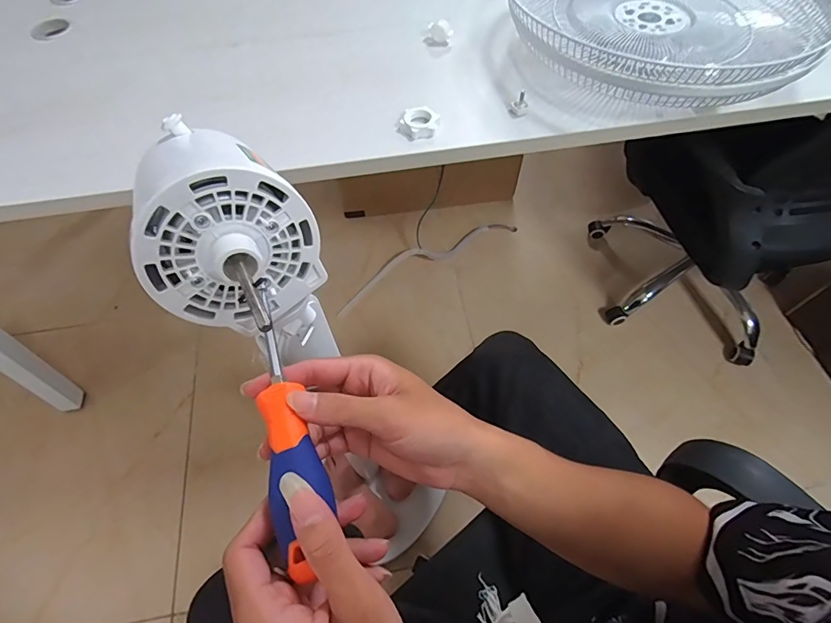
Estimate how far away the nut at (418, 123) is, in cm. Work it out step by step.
Edges: (397, 124), (438, 123)
Real size ≈ 5.7 cm
Apparent size = √((438 − 397)² + (124 − 123)²) = 41 px
Focal length ≈ 430 px
Depth = focal length × real size ÷ apparent size = 430 × 5.7 ÷ 41 = 59.8 cm
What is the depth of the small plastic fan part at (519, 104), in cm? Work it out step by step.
Edges: (521, 90), (520, 117)
Real size ≈ 3.7 cm
Apparent size = √((521 − 520)² + (117 − 90)²) = 27 px
Depth = focal length × real size ÷ apparent size = 430 × 3.7 ÷ 27 = 58.9 cm
